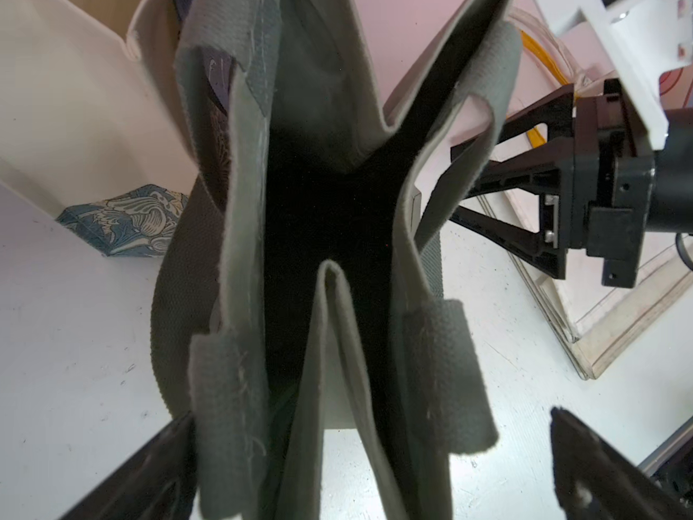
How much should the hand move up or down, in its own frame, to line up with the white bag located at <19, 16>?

Move the gripper 3.7 inches up.

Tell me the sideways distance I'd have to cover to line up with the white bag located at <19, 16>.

Best guess: 5.3 inches left.

